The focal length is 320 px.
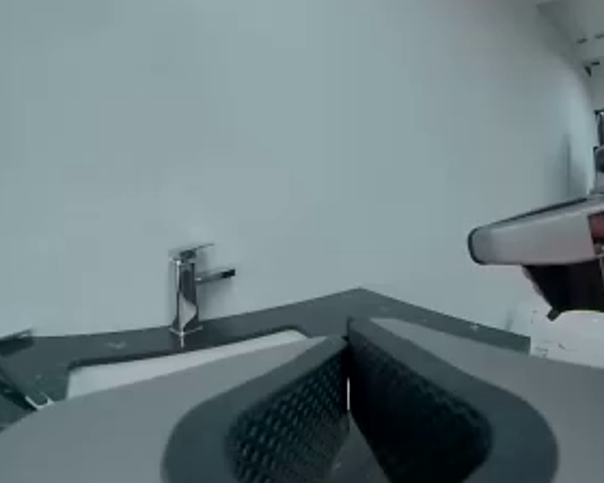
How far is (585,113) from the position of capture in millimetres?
1834

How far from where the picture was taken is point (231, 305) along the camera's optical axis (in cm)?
71.6

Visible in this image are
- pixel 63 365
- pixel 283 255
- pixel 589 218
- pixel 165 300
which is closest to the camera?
pixel 589 218

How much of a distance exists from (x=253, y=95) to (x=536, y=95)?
1.580 m

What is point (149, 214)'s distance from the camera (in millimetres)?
605

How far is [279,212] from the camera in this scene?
2.415 ft

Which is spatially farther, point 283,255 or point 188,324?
point 283,255

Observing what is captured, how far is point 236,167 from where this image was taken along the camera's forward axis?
0.670 m

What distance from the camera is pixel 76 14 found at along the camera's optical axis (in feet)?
1.500

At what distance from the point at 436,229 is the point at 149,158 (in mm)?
852

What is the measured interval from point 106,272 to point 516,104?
1658 millimetres

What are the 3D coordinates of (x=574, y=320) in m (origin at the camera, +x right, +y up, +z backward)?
(1.027, -0.359, -1.025)

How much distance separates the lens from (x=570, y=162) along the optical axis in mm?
1667

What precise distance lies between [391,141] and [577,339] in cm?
100.8

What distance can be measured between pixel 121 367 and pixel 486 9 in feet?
5.741

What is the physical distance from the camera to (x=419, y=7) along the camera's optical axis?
861 millimetres

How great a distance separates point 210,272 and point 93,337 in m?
0.255

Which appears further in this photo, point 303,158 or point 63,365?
point 303,158

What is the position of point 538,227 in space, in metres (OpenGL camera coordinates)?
(0.156, 0.003, -0.186)

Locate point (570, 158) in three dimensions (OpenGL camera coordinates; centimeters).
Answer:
(175.4, 46.9, -166.3)

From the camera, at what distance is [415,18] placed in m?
0.856

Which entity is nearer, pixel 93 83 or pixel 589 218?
pixel 589 218

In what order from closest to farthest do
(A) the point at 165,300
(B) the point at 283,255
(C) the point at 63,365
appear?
1. (C) the point at 63,365
2. (A) the point at 165,300
3. (B) the point at 283,255
